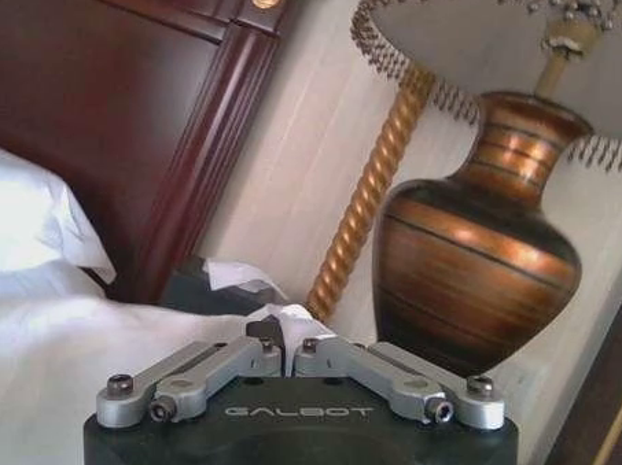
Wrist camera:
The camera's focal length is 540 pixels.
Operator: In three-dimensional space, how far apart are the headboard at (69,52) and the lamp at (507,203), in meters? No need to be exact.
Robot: 0.69 meters
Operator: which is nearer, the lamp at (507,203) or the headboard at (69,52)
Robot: the lamp
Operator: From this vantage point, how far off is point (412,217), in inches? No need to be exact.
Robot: 23 inches
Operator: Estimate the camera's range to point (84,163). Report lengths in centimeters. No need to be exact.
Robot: 84 centimeters
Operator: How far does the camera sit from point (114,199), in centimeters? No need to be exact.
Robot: 86 centimeters
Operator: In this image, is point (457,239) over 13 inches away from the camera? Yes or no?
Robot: yes
